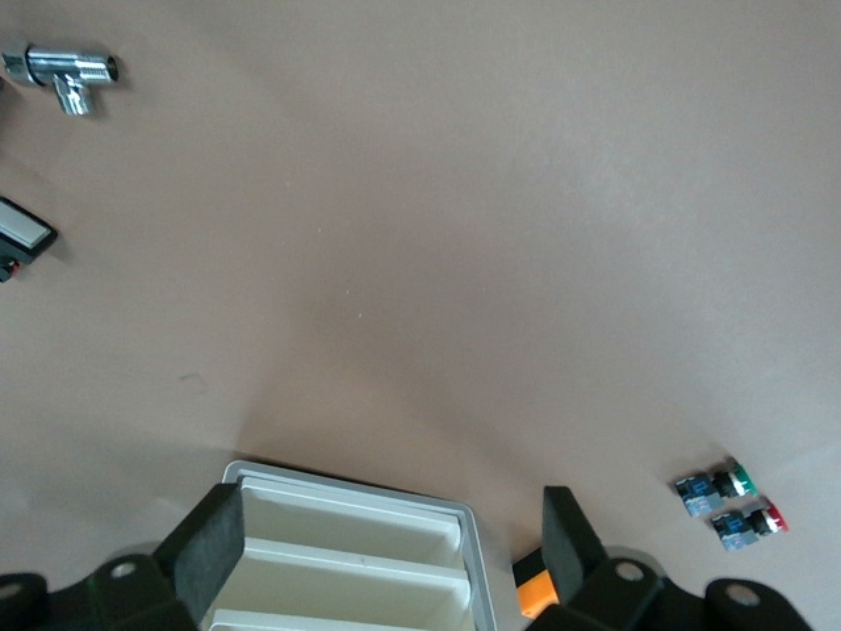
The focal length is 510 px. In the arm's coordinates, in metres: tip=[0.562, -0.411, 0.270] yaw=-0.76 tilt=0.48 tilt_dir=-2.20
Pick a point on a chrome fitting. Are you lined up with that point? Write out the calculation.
Chrome fitting: pixel (66, 72)
Spot straight below the gripper: (383, 211)
Gap right in the image ≈ -0.190 m
Gap up in the image ≈ 0.107 m
Image right, in the arm's axes = (cos(yaw), sin(yaw)) = (cos(-0.76), sin(-0.76)) = (0.725, -0.689)
Image up, in the arm's axes = (-sin(yaw), cos(yaw)) = (0.689, 0.725)
Move = gap right * image right + gap up * image up = -0.190 * (0.725, -0.689) + 0.107 * (0.689, 0.725) = (-0.064, 0.208) m
Goal = tip + move = (0.562, -0.411) + (-0.064, 0.208) = (0.498, -0.203) m
Length of the move = sqrt((-0.064)^2 + 0.208^2) = 0.218 m
Lined up (within 0.02 m)? 0.218 >= 0.02, so no
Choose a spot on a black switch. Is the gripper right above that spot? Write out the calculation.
Black switch: pixel (20, 237)
Spot straight below the gripper: (383, 211)
Gap right in the image ≈ -0.260 m
Gap up in the image ≈ 0.003 m
Image right, in the arm's axes = (cos(yaw), sin(yaw)) = (cos(-0.76), sin(-0.76)) = (0.725, -0.689)
Image up, in the arm's axes = (-sin(yaw), cos(yaw)) = (0.689, 0.725)
Move = gap right * image right + gap up * image up = -0.260 * (0.725, -0.689) + 0.003 * (0.689, 0.725) = (-0.186, 0.181) m
Goal = tip + move = (0.562, -0.411) + (-0.186, 0.181) = (0.376, -0.230) m
Length of the move = sqrt((-0.186)^2 + 0.181^2) = 0.260 m
Lined up (within 0.02 m)? 0.260 >= 0.02, so no
